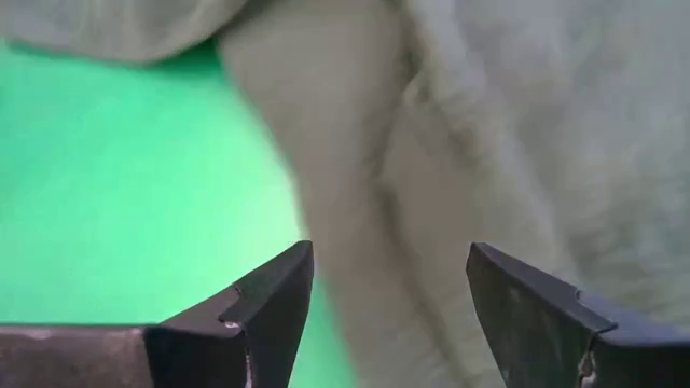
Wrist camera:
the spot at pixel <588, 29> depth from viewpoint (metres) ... 0.147
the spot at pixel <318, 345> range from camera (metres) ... 0.148
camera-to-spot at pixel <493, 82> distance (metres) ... 0.146
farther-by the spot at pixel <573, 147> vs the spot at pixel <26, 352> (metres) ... 0.104
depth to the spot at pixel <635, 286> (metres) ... 0.132
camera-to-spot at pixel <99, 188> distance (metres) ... 0.162
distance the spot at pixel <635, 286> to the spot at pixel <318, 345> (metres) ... 0.127
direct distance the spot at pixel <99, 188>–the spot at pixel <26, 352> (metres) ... 0.152
